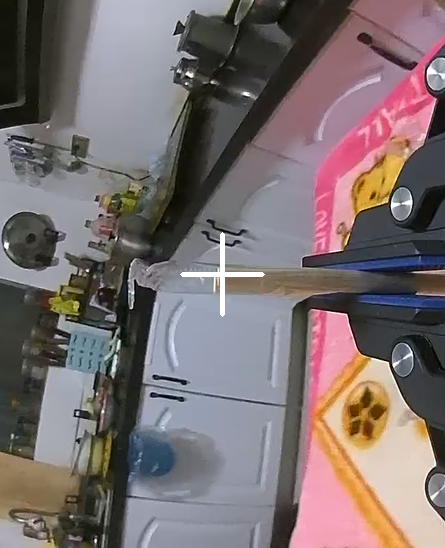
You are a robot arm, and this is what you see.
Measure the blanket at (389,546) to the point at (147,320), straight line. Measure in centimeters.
123.6 centimetres
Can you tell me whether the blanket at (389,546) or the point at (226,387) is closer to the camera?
The blanket at (389,546)
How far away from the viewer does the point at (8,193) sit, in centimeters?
201.2 centimetres
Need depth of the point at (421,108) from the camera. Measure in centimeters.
52.1 centimetres
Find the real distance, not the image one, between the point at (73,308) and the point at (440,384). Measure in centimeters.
195.5 centimetres
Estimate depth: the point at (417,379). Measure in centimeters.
7.2 centimetres
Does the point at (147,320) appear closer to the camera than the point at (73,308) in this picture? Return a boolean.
True
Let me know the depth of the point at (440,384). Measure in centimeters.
6.6 centimetres
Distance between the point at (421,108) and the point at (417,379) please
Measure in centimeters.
57.6 centimetres
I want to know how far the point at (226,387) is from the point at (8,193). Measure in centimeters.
153.7 centimetres
